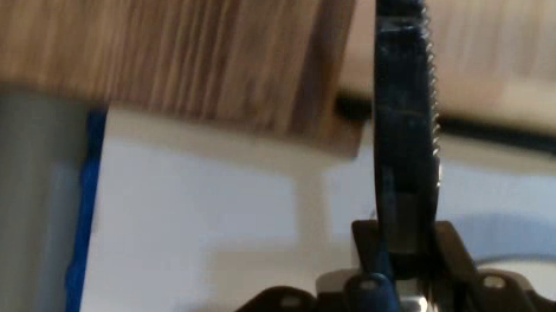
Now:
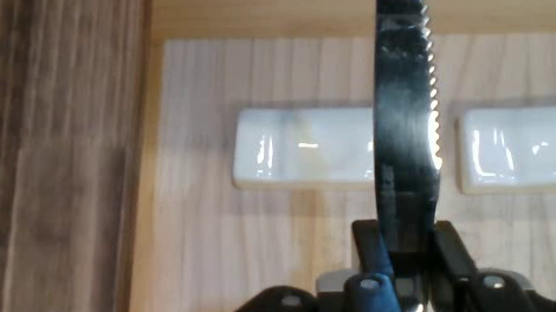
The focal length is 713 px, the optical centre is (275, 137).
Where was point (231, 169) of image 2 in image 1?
out of view
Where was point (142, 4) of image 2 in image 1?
out of view
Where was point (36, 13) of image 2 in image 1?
out of view
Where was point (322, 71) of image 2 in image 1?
out of view
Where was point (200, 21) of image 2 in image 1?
out of view
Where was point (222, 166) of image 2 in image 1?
out of view
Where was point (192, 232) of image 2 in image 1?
out of view
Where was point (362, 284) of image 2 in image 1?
on the gripper
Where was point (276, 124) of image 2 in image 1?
out of view
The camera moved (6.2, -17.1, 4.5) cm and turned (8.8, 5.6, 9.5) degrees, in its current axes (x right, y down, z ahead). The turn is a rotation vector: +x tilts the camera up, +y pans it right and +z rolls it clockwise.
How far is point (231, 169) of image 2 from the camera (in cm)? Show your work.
Match in image 1: out of view, so can't triangulate
Depth by eye ~ 40.6 cm
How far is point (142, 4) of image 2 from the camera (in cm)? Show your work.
Match in image 1: out of view, so can't triangulate
Depth by eye ~ 32.3 cm
